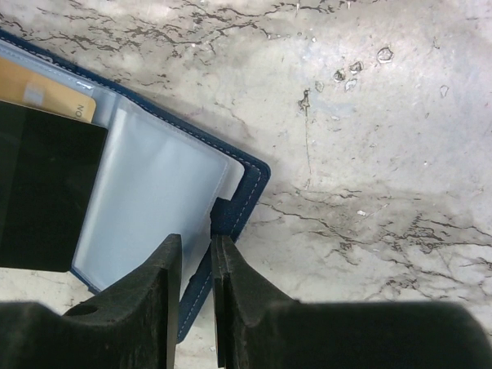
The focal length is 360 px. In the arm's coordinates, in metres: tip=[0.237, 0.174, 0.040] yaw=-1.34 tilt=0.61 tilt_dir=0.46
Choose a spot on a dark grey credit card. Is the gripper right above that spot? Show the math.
Dark grey credit card: at (28, 192)
Spot straight below the gripper: (204, 228)
Offset right in the picture ≈ -0.081 m
Offset up in the picture ≈ 0.017 m
Picture right, in the arm's axes = (cos(yaw), sin(yaw)) = (cos(-1.34), sin(-1.34)) = (0.229, -0.973)
Picture up, in the arm's axes = (-sin(yaw), cos(yaw)) = (0.973, 0.229)
Move = offset right × picture right + offset up × picture up = -0.081 × (0.229, -0.973) + 0.017 × (0.973, 0.229) = (-0.002, 0.083) m
New position = tip + move = (0.237, 0.174) + (-0.002, 0.083) = (0.235, 0.257) m
Length of the move = √((-0.002)² + 0.083²) = 0.083 m
Lined up (within 0.02 m)? 0.083 ≥ 0.02, so no
